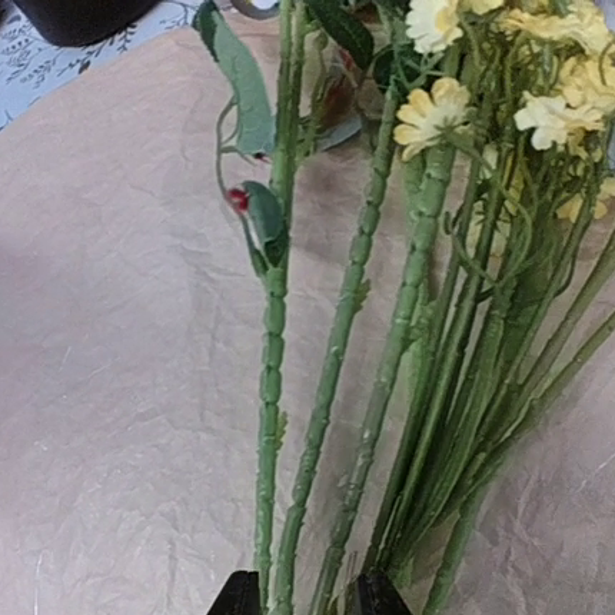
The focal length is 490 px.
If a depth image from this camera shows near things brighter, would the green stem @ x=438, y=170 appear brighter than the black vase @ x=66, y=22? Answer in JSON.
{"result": "yes"}

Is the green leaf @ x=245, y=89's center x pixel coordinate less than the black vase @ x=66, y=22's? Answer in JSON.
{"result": "no"}

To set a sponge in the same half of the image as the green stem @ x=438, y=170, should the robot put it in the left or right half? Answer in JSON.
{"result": "right"}

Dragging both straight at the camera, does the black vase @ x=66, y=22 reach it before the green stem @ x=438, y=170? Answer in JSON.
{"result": "no"}

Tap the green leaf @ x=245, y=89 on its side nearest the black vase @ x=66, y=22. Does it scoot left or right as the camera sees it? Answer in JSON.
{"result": "right"}

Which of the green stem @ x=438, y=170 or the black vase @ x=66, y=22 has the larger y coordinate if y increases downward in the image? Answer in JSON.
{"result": "the green stem"}

